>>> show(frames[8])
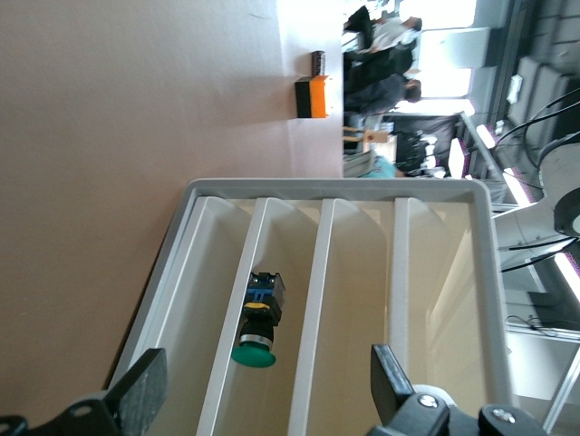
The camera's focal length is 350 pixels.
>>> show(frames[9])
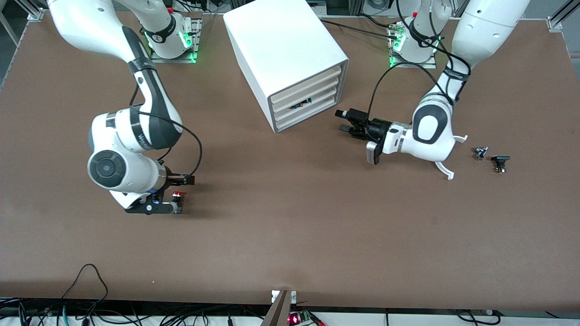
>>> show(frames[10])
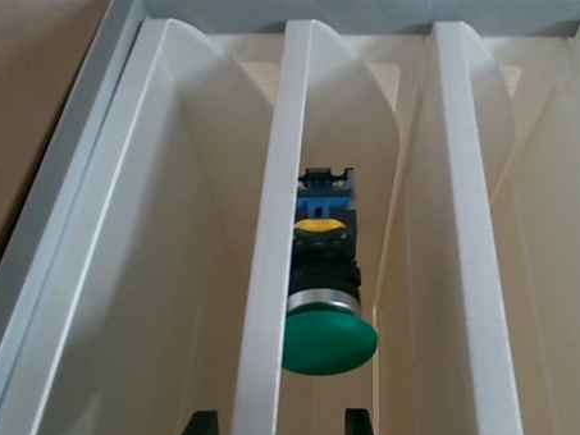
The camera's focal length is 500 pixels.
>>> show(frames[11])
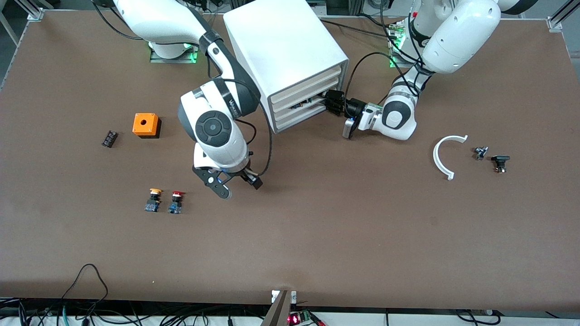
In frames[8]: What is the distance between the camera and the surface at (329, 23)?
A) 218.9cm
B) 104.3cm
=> B
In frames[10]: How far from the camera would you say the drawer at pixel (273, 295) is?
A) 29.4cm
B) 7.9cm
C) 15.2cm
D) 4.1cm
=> C
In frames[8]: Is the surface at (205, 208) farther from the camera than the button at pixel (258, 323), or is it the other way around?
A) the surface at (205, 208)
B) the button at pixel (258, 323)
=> A
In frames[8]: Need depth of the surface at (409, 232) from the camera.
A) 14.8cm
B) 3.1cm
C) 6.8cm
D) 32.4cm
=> D
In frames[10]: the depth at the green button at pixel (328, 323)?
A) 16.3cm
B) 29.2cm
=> A
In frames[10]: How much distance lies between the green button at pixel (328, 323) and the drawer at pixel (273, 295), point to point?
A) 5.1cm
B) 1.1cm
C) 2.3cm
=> C
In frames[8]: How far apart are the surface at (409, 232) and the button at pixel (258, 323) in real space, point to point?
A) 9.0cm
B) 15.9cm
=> B
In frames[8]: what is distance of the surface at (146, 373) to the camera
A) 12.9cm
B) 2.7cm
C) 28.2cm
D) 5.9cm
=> A
